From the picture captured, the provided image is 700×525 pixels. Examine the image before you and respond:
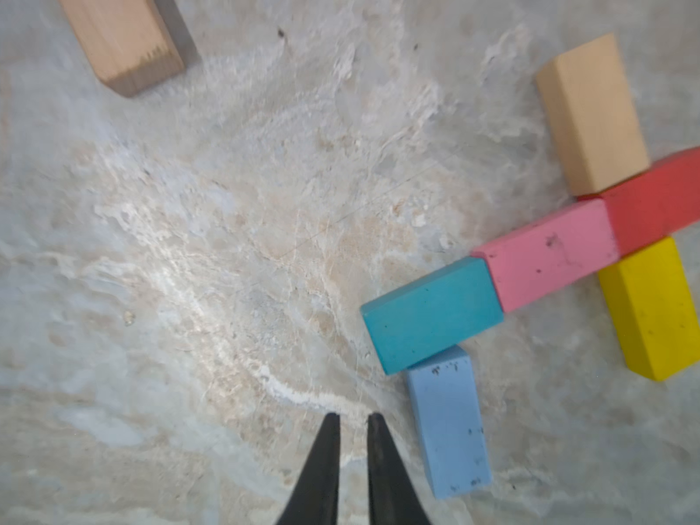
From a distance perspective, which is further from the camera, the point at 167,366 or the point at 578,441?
the point at 578,441

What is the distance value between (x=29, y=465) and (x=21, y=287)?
76mm

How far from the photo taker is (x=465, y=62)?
0.441 feet

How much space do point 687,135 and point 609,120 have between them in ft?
0.195

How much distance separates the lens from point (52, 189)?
0.414ft

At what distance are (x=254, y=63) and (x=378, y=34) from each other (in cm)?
5.6

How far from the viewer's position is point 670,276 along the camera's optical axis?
0.136 meters

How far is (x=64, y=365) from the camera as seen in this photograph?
132mm

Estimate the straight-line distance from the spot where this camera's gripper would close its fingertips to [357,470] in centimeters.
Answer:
7.1

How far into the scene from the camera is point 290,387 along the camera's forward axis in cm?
14.1

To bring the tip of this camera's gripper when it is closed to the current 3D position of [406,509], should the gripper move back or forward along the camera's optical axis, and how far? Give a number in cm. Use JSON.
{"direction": "back", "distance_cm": 3.9}

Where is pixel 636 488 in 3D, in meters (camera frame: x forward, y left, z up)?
(0.162, -0.162, -0.119)

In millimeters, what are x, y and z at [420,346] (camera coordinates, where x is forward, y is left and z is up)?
(130, -31, -35)

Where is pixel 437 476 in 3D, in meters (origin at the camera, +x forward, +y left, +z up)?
(0.134, -0.040, -0.092)

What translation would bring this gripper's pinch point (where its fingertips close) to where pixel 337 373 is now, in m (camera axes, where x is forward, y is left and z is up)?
(0.048, 0.009, 0.000)

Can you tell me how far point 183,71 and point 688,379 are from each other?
294 millimetres

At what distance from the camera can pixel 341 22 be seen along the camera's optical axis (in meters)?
0.129

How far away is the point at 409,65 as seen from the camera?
5.22 inches

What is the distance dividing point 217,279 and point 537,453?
184 millimetres

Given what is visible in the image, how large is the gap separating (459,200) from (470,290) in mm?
41

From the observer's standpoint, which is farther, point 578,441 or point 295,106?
point 578,441

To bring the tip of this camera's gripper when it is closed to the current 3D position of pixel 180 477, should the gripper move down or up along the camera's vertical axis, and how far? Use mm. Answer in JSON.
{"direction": "down", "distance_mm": 44}

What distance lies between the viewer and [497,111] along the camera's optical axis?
0.451 feet

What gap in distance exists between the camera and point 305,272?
0.450 ft

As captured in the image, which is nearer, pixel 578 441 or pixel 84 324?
pixel 84 324
